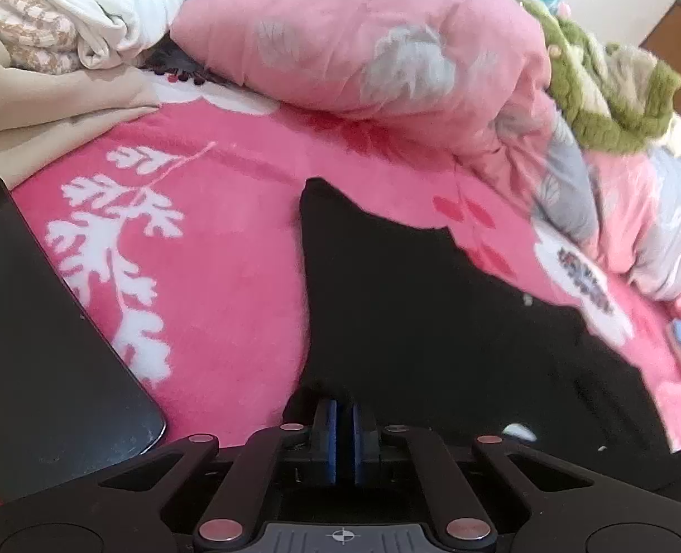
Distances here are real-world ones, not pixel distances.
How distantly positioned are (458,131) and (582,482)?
1.471 feet

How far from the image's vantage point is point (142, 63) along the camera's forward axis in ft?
1.116

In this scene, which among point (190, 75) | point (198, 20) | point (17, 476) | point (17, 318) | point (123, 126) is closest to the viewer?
point (17, 476)

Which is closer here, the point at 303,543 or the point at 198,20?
the point at 303,543

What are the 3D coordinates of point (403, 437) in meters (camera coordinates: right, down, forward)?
(0.015, 0.039, 0.097)

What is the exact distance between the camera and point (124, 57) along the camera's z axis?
0.722 feet

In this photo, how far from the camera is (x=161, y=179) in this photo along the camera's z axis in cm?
23.5

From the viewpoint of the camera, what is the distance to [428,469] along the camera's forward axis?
0.253 ft

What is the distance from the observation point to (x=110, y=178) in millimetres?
214

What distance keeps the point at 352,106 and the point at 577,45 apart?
0.420 metres

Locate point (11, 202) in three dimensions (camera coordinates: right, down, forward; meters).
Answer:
(-0.154, -0.039, 0.150)

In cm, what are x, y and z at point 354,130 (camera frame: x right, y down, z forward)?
(1.5, -16.7, 45.7)

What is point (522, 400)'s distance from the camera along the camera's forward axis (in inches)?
10.40

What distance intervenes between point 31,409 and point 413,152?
485 millimetres

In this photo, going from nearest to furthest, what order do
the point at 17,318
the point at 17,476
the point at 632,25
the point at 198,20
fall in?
the point at 17,476, the point at 17,318, the point at 198,20, the point at 632,25

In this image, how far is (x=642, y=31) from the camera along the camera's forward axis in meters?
1.915

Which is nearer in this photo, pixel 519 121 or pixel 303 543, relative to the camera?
pixel 303 543

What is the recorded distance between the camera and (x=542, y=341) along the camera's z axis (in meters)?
0.340

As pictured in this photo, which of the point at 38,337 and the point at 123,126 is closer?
the point at 38,337

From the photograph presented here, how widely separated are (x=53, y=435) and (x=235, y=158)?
0.739ft

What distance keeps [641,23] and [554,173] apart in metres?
2.718

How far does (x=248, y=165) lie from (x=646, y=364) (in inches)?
23.23

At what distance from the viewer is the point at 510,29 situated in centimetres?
37.7
